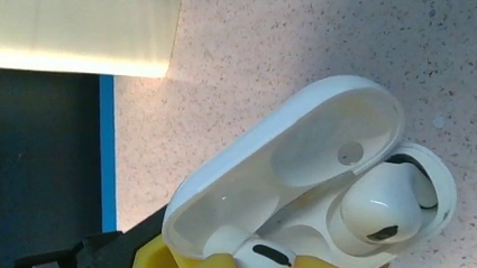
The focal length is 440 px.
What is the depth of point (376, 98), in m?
0.084
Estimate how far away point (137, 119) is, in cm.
56.3
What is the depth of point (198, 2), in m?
0.476
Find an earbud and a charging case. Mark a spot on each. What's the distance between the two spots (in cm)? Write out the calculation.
Earbud: pixel (378, 211), depth ≈ 8.7 cm
Charging case: pixel (276, 185), depth ≈ 9.4 cm
Gap across the image ≈ 2.0 cm
Depth gap = 9.4 - 8.7 = 0.7 cm
Straight-line distance = √(gap across the image² + depth gap²) = √(2.0² + 0.7²) = 2.1 cm
